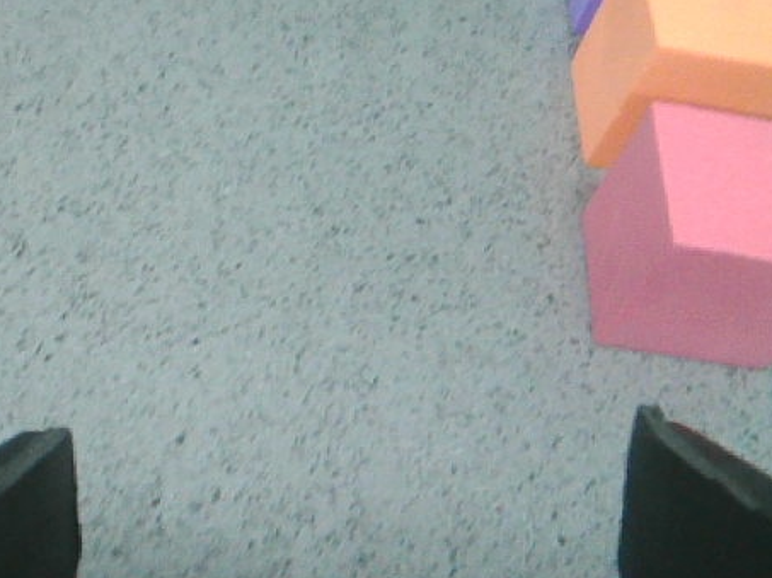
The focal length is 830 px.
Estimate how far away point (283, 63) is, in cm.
33.3
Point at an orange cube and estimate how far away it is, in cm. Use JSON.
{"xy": [692, 26], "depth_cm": 28.6}
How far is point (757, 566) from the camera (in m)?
0.08
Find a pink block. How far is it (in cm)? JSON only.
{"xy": [723, 239], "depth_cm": 23.8}
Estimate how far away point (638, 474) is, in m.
0.10
